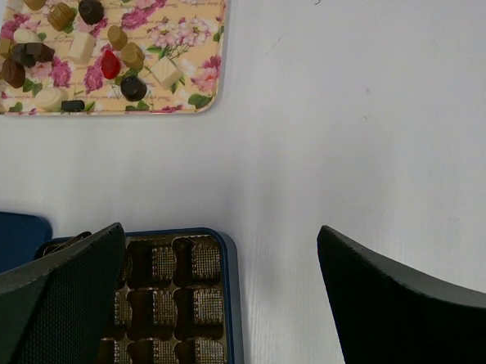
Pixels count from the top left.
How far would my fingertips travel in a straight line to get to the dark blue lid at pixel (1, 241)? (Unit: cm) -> My estimate: 34.0 centimeters.
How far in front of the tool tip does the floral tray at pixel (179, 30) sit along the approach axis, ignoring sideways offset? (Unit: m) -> I'd say 0.302 meters.
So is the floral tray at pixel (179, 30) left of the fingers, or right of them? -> left
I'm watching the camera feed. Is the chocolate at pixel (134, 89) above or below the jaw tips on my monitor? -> In the photo, the chocolate at pixel (134, 89) is above the jaw tips.
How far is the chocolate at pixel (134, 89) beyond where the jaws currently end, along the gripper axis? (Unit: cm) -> 23.2 centimeters in the pointing direction.
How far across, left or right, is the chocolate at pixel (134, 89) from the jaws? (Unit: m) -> Looks like 0.098 meters left.
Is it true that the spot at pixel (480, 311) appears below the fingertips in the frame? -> Yes.
